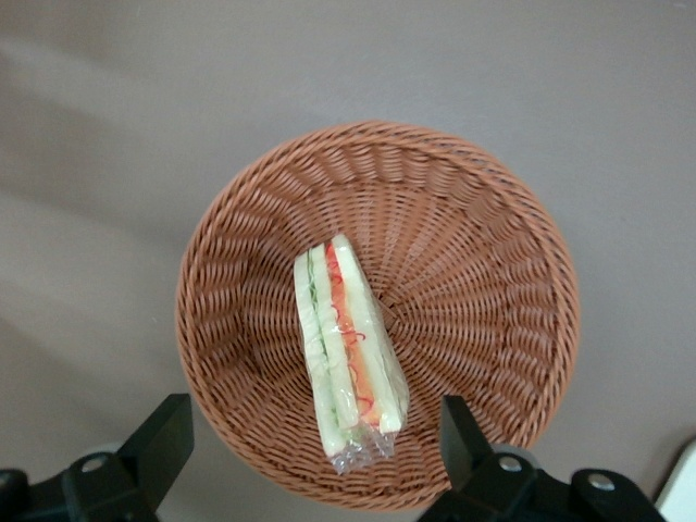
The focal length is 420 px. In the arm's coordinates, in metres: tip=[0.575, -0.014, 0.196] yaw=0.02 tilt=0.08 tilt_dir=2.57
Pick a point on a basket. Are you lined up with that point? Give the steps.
Basket: pixel (464, 260)
Where the gripper would land: (342, 327)
Offset right in the image ~ 0.092 m
Offset up in the image ~ 0.035 m
Image right, in the arm's axes = (cos(yaw), sin(yaw)) = (cos(0.02), sin(0.02)) = (1.000, 0.020)
Image up, in the arm's axes = (-sin(yaw), cos(yaw)) = (-0.020, 1.000)
Move = offset right * image right + offset up * image up = 0.092 * (1.000, 0.020) + 0.035 * (-0.020, 1.000) = (0.091, 0.037) m
New position = tip + move = (0.575, -0.014) + (0.091, 0.037) = (0.666, 0.023) m
Length of the move = sqrt(0.091**2 + 0.037**2) = 0.098 m
Lined up (within 0.02 m)? 0.098 >= 0.02, so no
